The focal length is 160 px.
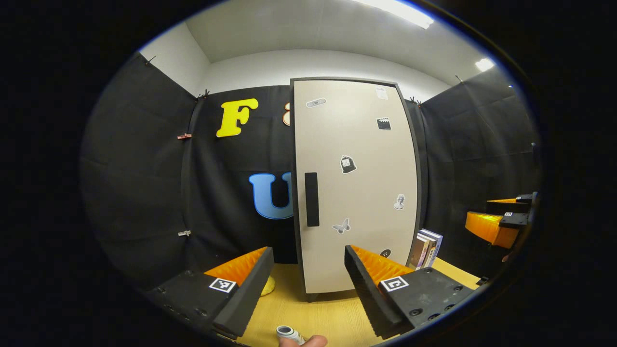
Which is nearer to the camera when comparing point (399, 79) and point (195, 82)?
point (195, 82)

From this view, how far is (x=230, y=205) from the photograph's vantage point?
0.844 metres

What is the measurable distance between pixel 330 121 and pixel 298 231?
35.5 centimetres

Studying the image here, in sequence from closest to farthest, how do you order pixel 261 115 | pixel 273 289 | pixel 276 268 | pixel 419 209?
pixel 419 209, pixel 273 289, pixel 276 268, pixel 261 115

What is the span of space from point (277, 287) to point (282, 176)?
0.693 meters

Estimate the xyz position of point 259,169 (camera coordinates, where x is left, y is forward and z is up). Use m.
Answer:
(0.280, 0.872, 0.039)

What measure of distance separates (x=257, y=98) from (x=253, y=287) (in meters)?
1.141

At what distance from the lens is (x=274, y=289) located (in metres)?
0.538

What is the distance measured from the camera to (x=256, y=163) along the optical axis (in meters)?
0.874

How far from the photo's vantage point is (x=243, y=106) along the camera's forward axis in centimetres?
89.9

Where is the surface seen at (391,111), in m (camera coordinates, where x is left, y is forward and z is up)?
(-0.256, 0.380, 0.219)

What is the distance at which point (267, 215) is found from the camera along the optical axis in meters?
0.854

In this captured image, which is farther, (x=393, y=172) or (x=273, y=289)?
(x=273, y=289)

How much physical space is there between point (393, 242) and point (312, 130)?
43.6 cm

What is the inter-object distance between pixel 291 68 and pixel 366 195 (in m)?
1.245

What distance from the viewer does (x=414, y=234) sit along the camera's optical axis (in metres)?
0.352

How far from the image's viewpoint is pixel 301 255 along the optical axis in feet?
1.283

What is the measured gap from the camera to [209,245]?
2.629ft

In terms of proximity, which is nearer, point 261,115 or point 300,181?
point 300,181

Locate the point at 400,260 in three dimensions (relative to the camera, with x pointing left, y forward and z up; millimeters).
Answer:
(-298, 354, -309)

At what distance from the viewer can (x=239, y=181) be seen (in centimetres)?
85.9

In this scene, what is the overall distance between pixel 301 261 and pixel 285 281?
0.423 metres

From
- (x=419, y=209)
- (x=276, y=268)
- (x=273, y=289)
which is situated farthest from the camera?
(x=276, y=268)
